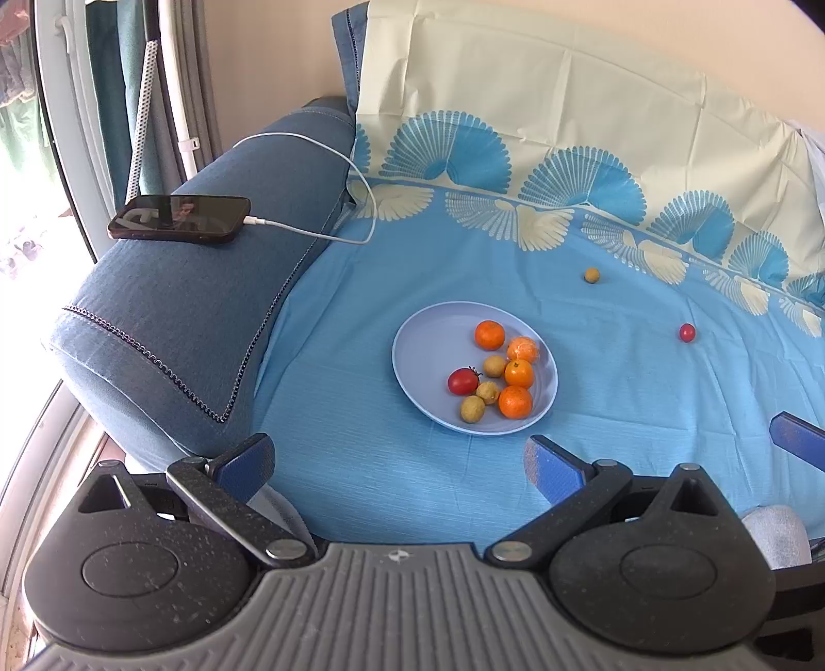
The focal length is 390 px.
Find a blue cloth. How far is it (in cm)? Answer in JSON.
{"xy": [367, 469], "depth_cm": 36.7}
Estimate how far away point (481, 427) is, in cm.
39.9
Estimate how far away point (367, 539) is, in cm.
32.3
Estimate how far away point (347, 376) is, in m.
0.44
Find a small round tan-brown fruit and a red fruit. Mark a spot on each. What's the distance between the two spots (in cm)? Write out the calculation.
Small round tan-brown fruit: pixel (471, 406), depth ≈ 39.5 cm
Red fruit: pixel (462, 381), depth ≈ 41.5 cm
Offset across the image ≈ 2.6 cm
Depth offset = 41.5 − 39.5 = 2.0 cm
Total distance = √(offset across the image² + depth offset²) = √(2.6² + 2.0²) = 3.3 cm
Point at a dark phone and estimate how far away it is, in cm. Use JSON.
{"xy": [147, 218], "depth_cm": 33.8}
